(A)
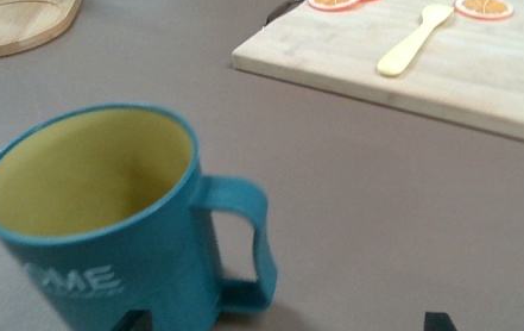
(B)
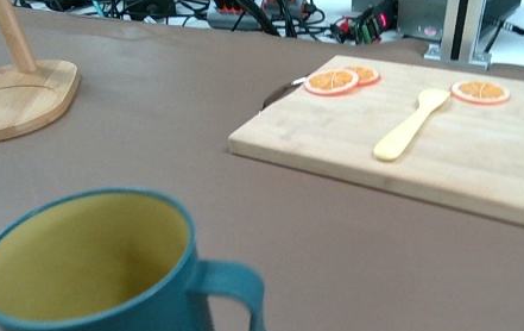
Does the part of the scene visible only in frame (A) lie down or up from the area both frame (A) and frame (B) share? Down
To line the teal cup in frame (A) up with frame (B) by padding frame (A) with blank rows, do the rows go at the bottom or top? Top
